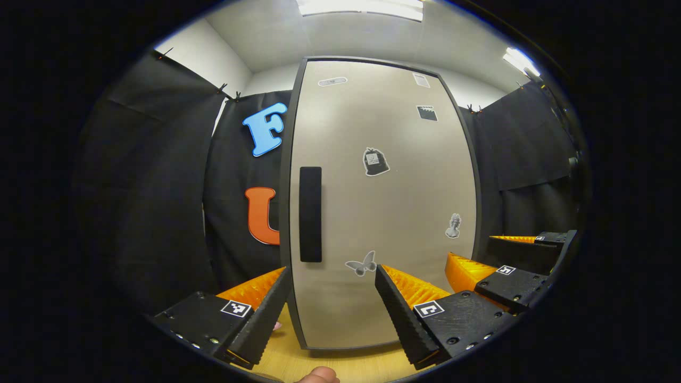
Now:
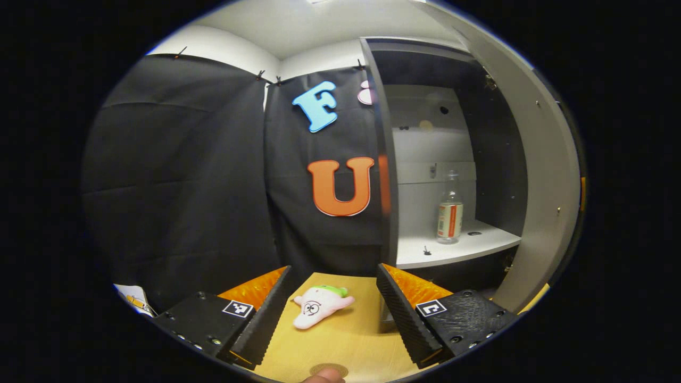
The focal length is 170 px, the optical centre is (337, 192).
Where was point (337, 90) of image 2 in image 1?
[287, 113]
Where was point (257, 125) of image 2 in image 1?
[205, 142]
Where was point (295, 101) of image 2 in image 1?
[245, 121]
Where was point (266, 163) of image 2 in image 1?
[208, 182]
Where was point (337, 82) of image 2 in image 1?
[289, 105]
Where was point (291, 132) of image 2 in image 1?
[235, 153]
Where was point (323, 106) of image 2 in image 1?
[270, 130]
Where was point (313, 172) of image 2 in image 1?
[249, 197]
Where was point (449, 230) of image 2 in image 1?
hidden
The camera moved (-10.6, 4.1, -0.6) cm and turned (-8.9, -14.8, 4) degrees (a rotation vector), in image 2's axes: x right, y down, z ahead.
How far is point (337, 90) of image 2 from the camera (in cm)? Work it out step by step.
Same point in image 1: (287, 113)
Lens distortion: too large to triangulate
Depth by eye ~ 77.7 cm
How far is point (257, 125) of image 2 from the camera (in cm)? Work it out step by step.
Same point in image 1: (205, 142)
Lens distortion: too large to triangulate
Depth by eye ~ 79.3 cm
